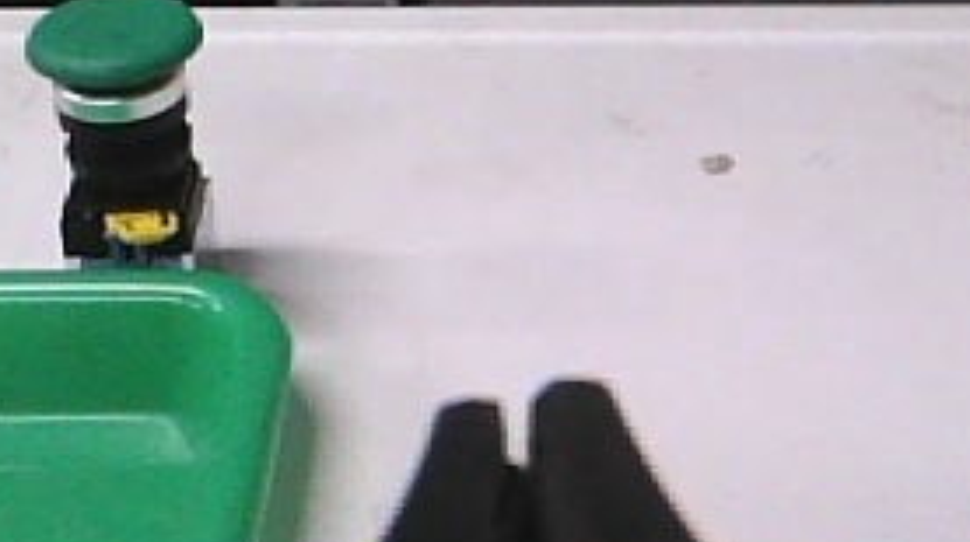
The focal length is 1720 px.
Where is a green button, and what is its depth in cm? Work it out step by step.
Position in the image: (110, 40)
Opposite edges: (26, 41), (197, 41)
Apparent size = 197 − 26 = 171 px
True size ≈ 3.7 cm
Depth = focal length × true size ÷ apparent size = 1720 × 3.7 ÷ 171 = 37.2 cm
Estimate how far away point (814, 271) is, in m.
0.433
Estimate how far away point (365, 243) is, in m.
0.446
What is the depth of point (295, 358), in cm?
40.5
